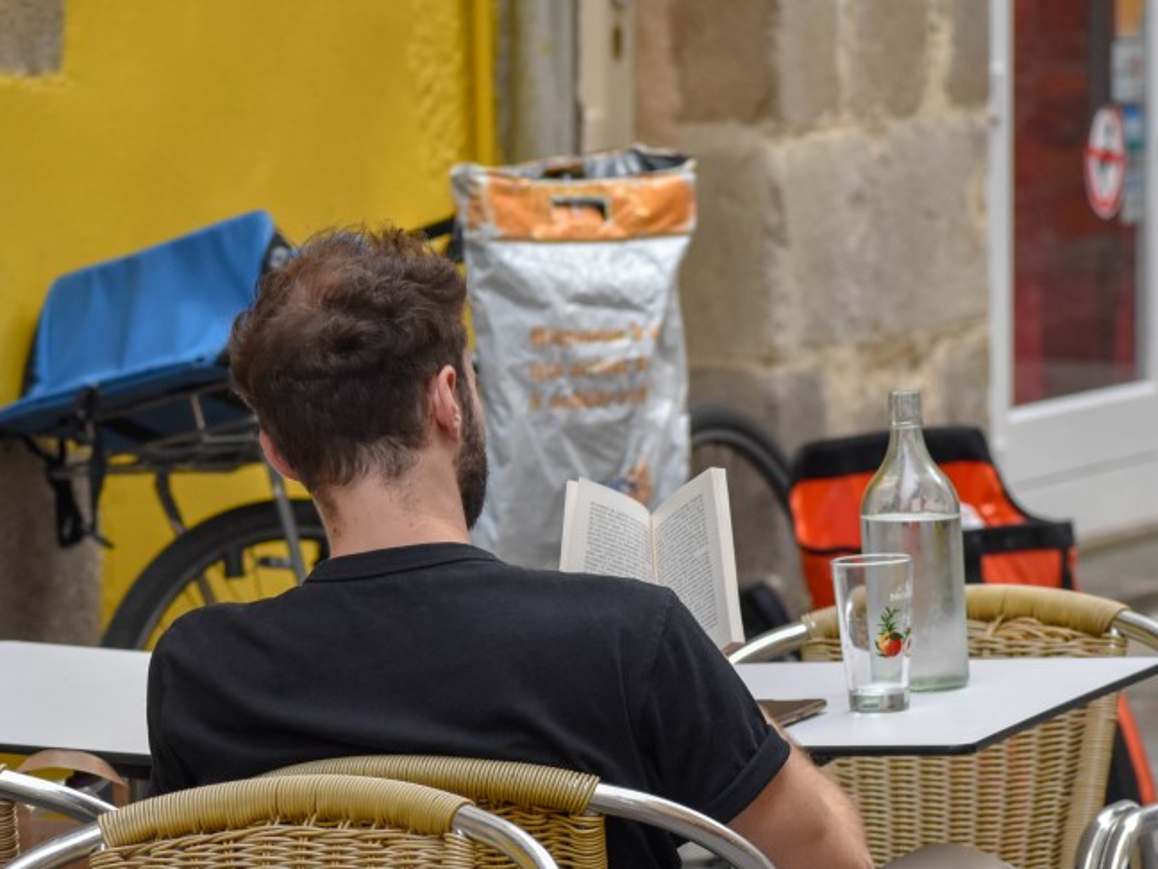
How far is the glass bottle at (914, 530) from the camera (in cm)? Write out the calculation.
Edge pixels: (905, 391), (920, 691)
Physical size ≈ 32.8 cm
Apparent size = √((920 − 905)² + (691 − 391)²) = 300 px
Focal length ≈ 5950 px
Distance = focal length × physical size / apparent size = 5950 × 32.8 / 300 = 650.5 cm
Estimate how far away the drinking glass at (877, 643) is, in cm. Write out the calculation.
Edge pixels: (872, 554), (872, 713)
Physical size ≈ 16.6 cm
Apparent size = 713 − 554 = 159 px
Distance = focal length × physical size / apparent size = 5950 × 16.6 / 159 = 621.2 cm
